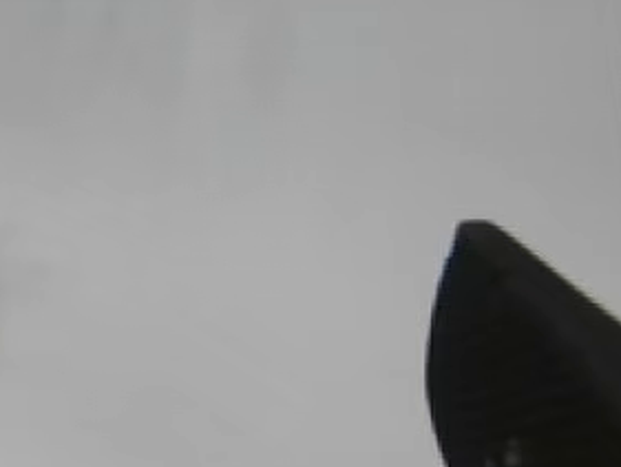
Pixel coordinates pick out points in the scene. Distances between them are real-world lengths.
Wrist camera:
What's the straight distance from the point at column 93, row 370 over to the point at column 323, row 65?

14.8 cm.

For the log: distance between the point at column 111, row 386 and the point at column 390, row 158?

12.8 cm.

Based on this photo, what's the distance between the point at column 237, row 173 and the point at column 462, row 450?

26.2 cm.

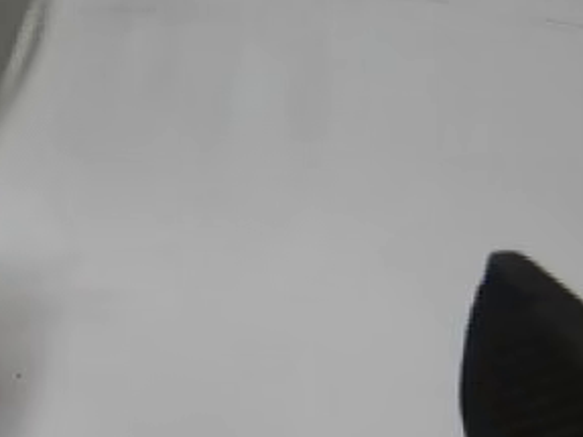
What's the straight distance from the point at column 368, row 25 over to the point at column 569, row 391?

35.5 cm.

For the log: distance between the point at column 222, row 309 and the point at column 541, row 385?

25.2 cm.

Based on this photo, what's the distance between the point at column 187, row 279 and the point at column 303, row 263?

4.3 cm.

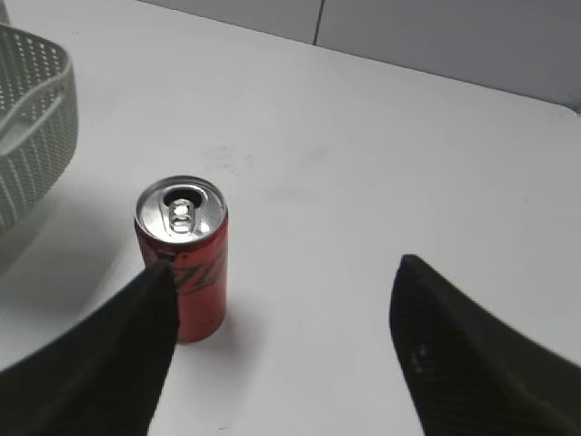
What's the straight distance from the point at column 416, row 179 over to the point at column 325, row 58?

25.5 cm.

For the log: distance between the point at column 217, row 173 and the point at column 175, row 343?

36.0 cm.

Based on this photo, what's the distance between the point at column 88, row 112 and the point at column 240, row 260?

27.4 cm.

